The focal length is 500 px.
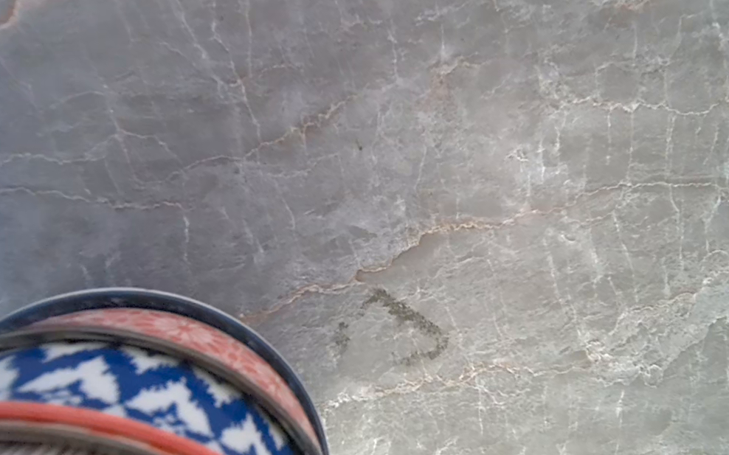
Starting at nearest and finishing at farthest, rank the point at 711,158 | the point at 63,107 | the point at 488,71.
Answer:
the point at 63,107
the point at 488,71
the point at 711,158

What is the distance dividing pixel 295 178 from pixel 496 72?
9.1cm

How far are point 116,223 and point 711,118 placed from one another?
25.6cm

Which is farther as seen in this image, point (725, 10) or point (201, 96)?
point (725, 10)

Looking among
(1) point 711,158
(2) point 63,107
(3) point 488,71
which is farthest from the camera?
(1) point 711,158

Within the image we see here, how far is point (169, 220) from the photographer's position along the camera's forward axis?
188 mm

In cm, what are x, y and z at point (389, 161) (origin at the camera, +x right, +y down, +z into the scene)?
(1.0, -2.4, 20.2)

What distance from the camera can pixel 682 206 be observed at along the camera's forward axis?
9.06 inches

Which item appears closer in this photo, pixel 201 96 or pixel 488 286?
pixel 201 96

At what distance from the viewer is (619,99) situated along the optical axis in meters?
0.220

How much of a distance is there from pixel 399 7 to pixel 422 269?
9.6cm

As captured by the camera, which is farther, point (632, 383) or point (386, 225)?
point (632, 383)

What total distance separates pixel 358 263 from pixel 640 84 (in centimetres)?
14.3

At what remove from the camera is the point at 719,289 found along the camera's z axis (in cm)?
23.8

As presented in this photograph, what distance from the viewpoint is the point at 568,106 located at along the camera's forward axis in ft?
0.706

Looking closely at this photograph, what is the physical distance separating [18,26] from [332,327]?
0.481 feet

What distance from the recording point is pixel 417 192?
0.205 m

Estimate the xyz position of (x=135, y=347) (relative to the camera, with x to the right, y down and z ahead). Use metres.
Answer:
(-0.048, 0.024, 0.104)

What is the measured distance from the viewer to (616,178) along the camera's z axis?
22.2 cm

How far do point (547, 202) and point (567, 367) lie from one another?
0.239ft

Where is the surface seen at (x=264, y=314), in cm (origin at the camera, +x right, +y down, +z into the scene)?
(-4.0, 3.3, 19.7)

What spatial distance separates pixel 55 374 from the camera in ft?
0.293

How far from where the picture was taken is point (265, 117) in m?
0.192
